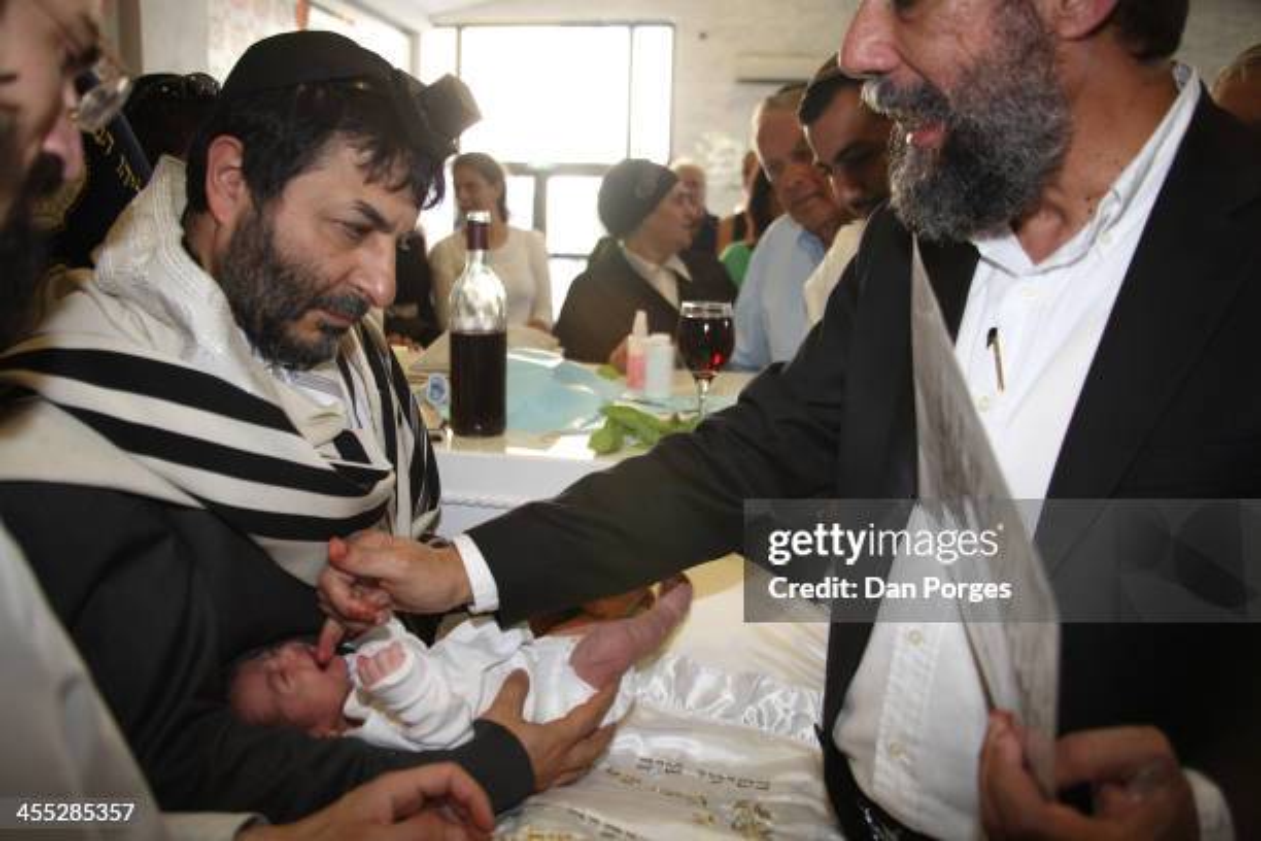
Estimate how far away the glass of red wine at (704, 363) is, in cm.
237.1
